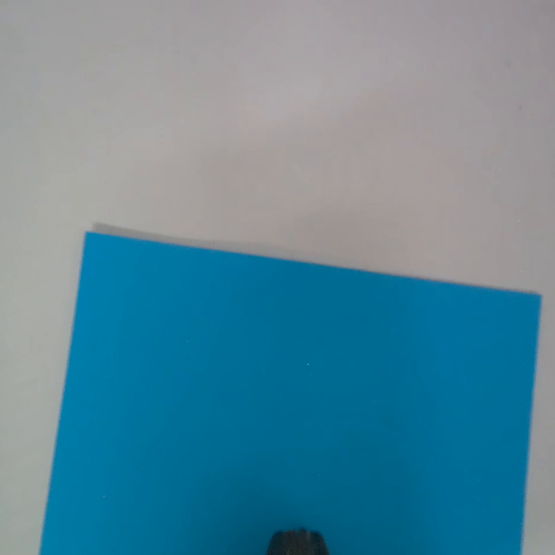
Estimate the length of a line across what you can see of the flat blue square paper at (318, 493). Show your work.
Real size ≈ 11.8 cm
Opposite edges: (54, 457), (523, 521)
Size in the image = √((523 - 54)² + (521 - 457)²) = 473 px
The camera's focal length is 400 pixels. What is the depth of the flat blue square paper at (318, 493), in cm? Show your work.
Depth = focal length × real size / size in the image = 400 × 11.8 / 473 = 10.0 cm
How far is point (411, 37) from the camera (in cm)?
10.6
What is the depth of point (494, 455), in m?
0.101
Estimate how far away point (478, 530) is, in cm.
10.0
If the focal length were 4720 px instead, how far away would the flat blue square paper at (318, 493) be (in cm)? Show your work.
Depth = focal length × real size / size in the image = 4720 × 11.8 / 473 = 117.8 cm
